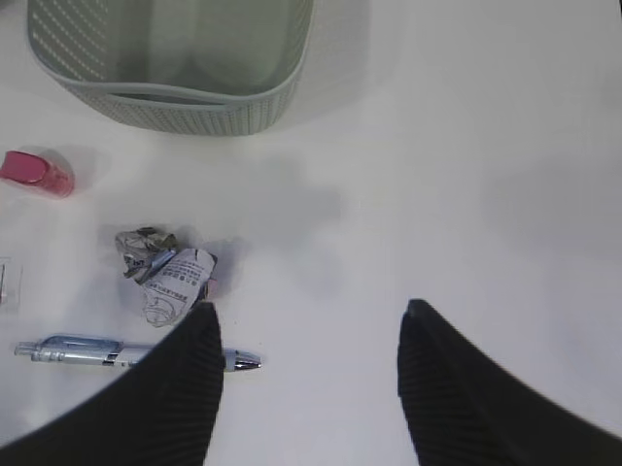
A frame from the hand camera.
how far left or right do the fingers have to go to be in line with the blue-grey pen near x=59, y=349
Probably 150 millimetres left.

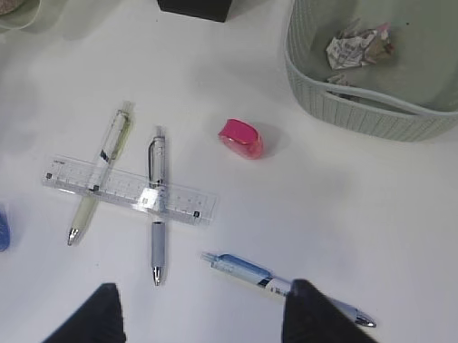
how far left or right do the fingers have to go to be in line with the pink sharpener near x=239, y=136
Probably 39 millimetres right.

